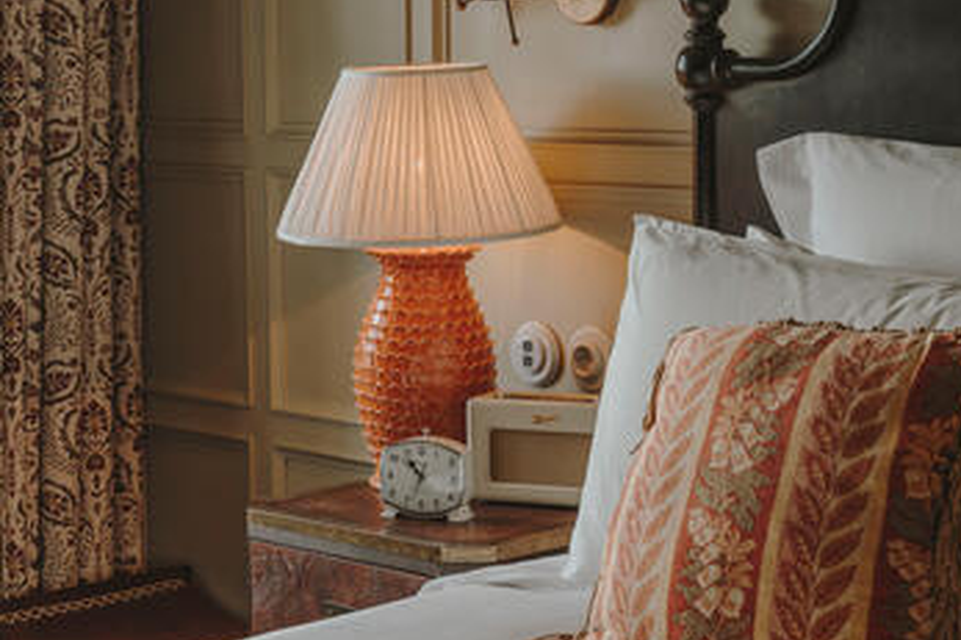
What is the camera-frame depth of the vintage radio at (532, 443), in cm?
274.4
